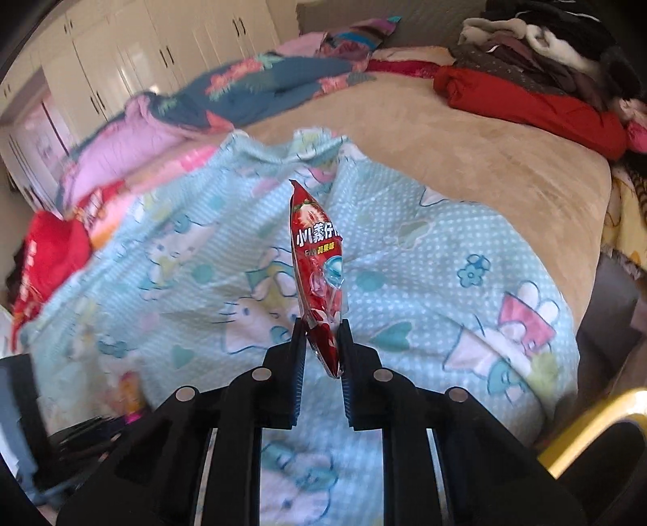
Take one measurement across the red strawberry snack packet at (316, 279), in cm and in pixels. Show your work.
Physical size ≈ 2.2 cm
Opposite edges: (296, 281), (342, 277)
Apparent size = √((342 − 296)² + (281 − 277)²) = 46 px
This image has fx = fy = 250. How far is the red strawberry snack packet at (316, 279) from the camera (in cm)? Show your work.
Distance from the camera = focal length × physical size ÷ apparent size = 250 × 2.2 ÷ 46 = 12.0 cm
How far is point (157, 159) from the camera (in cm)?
78.1
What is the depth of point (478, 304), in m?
0.141
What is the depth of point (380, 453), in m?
0.107
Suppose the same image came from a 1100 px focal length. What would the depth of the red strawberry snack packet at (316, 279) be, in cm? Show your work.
Distance from the camera = focal length × physical size ÷ apparent size = 1100 × 2.2 ÷ 46 = 52.6 cm
